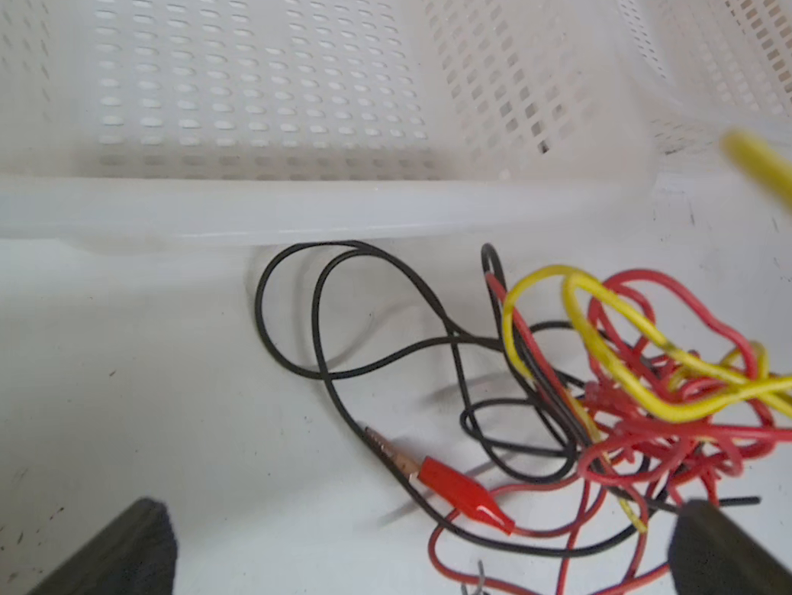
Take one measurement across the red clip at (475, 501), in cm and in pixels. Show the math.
Actual span: about 5.0 cm
Edges: (422, 463), (514, 530)
Span in the image = sqrt((514 - 422)^2 + (530 - 463)^2) = 114 px
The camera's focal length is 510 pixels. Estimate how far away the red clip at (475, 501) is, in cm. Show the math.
Distance from the camera = focal length * actual span / span in the image = 510 * 5.0 / 114 = 22.4 cm
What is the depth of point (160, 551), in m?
0.090
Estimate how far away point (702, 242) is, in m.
0.399
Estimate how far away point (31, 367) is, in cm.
18.2
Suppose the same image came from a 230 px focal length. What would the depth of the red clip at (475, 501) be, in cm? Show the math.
Distance from the camera = focal length * actual span / span in the image = 230 * 5.0 / 114 = 10.1 cm
